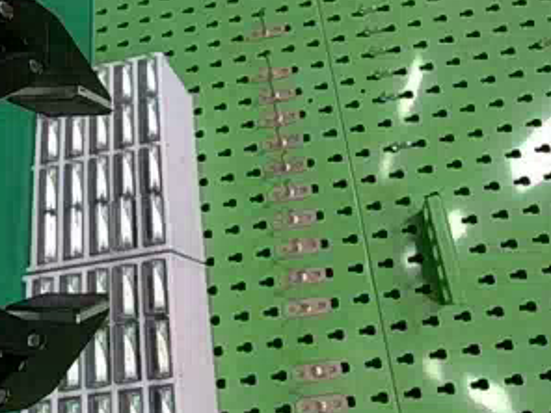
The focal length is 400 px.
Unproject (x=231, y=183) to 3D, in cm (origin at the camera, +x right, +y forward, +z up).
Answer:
(-8.0, 74.1, 4.3)

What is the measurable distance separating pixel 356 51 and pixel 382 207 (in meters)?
0.318

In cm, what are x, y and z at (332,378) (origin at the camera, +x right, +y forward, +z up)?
(8.9, 62.5, -26.9)

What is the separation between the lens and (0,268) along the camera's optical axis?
1.788ft

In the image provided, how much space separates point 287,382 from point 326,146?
0.407m

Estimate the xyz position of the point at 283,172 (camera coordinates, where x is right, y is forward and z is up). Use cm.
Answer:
(1.6, 73.0, 6.2)

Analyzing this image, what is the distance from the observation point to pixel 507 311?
0.611m

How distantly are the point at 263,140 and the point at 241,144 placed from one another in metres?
0.043

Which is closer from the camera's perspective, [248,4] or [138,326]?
[138,326]

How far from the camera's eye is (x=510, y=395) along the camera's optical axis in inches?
22.87

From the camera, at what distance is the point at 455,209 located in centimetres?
66.5

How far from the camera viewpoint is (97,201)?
0.594 metres

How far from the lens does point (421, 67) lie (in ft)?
2.467

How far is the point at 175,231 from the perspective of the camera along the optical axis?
594 millimetres

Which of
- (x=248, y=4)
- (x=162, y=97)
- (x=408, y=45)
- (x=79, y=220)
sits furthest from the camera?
(x=248, y=4)

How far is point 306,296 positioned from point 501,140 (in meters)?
0.431

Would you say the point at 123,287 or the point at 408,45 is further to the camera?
the point at 408,45

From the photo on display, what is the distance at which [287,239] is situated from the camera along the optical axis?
2.281 feet

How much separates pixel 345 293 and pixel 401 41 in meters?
0.488

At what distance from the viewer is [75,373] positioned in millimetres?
532

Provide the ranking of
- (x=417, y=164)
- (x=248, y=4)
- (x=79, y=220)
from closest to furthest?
1. (x=79, y=220)
2. (x=417, y=164)
3. (x=248, y=4)

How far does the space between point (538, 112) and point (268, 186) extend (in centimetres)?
49.0

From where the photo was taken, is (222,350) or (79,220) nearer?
(79,220)
